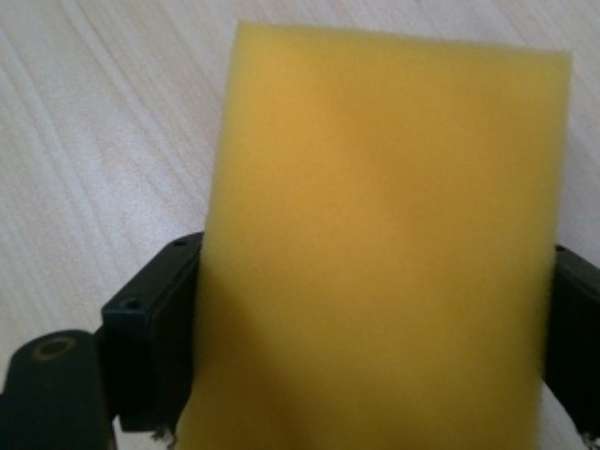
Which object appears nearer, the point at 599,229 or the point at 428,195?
the point at 428,195

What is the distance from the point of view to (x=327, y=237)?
0.251 ft

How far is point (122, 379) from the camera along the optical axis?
2.67 inches

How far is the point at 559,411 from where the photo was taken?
0.102m

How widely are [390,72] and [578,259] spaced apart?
2.07 inches

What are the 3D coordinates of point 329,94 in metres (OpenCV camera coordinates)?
(0.006, -0.025, 0.077)

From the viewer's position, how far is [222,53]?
0.125 meters

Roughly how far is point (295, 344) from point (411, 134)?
45 mm

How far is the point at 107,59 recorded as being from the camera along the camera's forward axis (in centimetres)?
12.9

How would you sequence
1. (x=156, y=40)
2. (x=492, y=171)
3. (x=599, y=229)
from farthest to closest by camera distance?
1. (x=156, y=40)
2. (x=599, y=229)
3. (x=492, y=171)

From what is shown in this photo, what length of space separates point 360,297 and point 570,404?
1.68 inches

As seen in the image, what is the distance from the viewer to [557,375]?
75 millimetres

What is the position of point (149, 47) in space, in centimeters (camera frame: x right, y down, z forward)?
(-4.6, -5.5, 12.8)

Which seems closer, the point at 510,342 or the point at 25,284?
the point at 510,342

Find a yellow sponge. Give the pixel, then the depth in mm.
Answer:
(383, 246), 75 mm

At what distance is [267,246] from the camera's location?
0.078 metres

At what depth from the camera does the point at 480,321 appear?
0.245 ft
